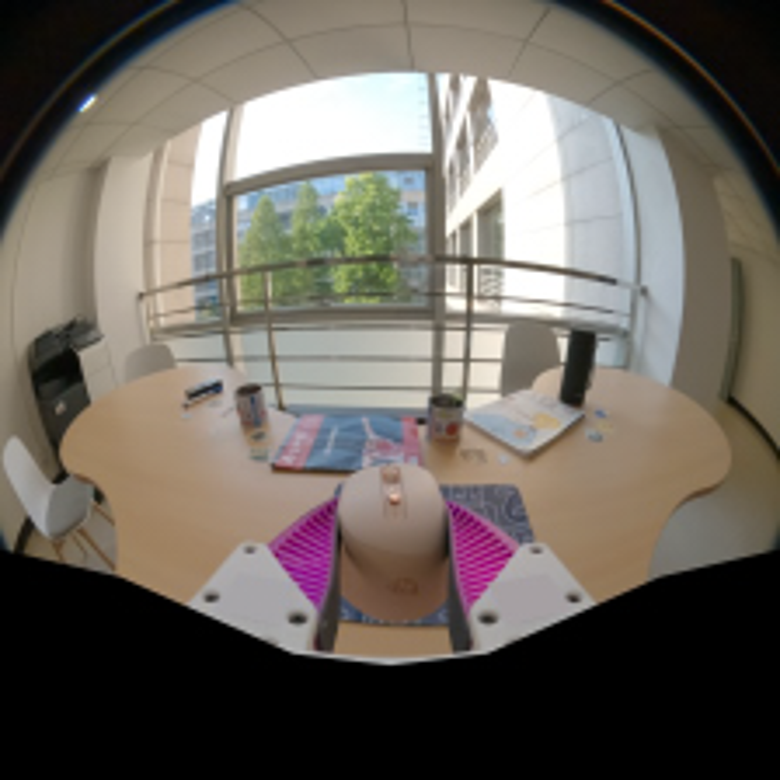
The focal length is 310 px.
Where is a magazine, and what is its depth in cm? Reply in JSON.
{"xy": [315, 443], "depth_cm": 59.9}
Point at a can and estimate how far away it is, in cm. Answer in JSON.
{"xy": [443, 412], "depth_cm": 57.2}
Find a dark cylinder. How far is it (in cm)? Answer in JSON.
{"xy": [579, 356], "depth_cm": 69.5}
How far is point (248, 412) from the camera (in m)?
0.650
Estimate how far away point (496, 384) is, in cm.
204.9
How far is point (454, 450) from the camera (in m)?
0.579
